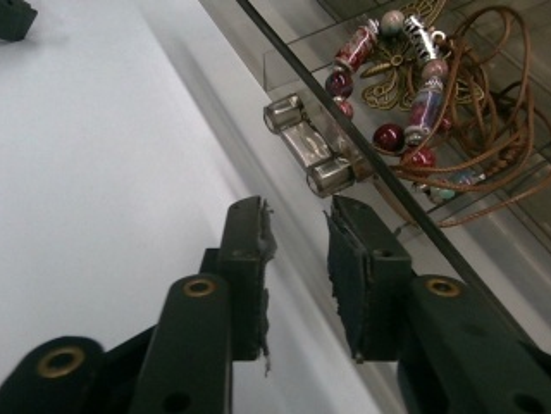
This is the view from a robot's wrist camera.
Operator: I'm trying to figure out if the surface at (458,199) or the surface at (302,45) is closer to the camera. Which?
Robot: The surface at (458,199).
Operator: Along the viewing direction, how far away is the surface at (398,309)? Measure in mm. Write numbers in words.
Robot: Seventy-five millimetres.
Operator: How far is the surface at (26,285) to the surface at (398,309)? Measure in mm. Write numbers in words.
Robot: One hundred twenty-six millimetres.
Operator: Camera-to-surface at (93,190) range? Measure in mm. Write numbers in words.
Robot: One hundred fifty millimetres.
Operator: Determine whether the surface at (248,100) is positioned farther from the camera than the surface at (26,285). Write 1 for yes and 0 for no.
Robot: 1
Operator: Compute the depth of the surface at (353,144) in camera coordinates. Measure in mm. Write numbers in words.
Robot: Ninety-six millimetres.
